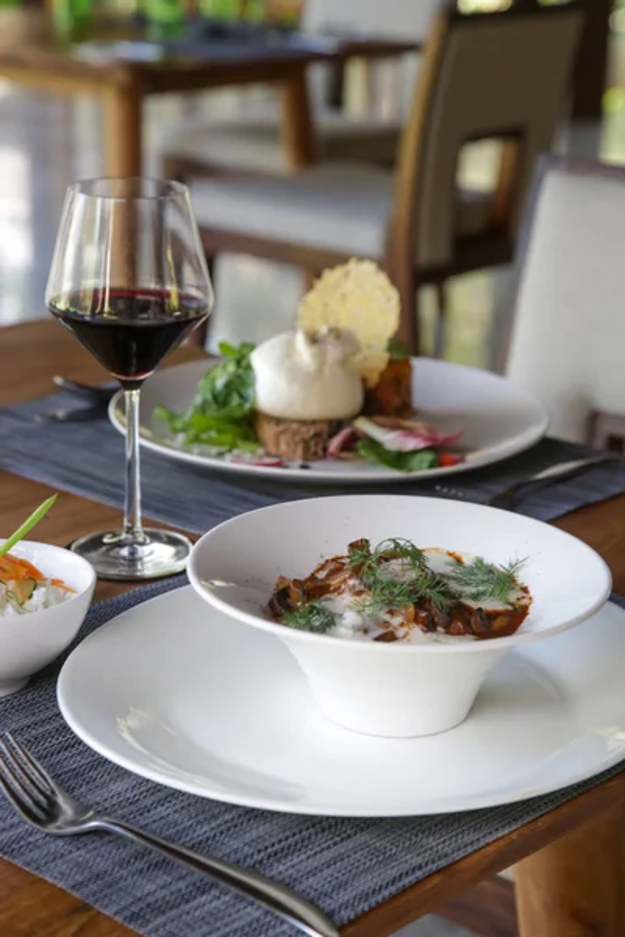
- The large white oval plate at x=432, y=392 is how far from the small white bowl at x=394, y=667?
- 1.8 feet
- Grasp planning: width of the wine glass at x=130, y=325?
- 0.3 feet
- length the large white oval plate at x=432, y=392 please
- 1.0 feet
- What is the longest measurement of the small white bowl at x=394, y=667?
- 0.7 feet
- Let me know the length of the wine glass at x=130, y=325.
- 0.7 feet
